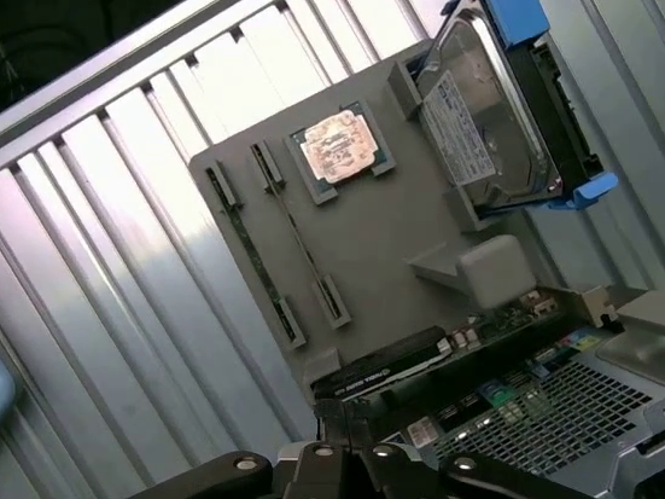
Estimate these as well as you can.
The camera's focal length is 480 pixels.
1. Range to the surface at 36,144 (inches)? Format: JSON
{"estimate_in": 14.1}
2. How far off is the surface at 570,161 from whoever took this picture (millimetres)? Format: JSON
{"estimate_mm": 211}
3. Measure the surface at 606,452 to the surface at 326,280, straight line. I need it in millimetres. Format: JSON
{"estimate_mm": 191}
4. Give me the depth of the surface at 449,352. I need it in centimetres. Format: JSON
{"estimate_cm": 28.9}
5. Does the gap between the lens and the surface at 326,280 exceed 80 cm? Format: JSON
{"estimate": false}
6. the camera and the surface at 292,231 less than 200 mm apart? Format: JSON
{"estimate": false}
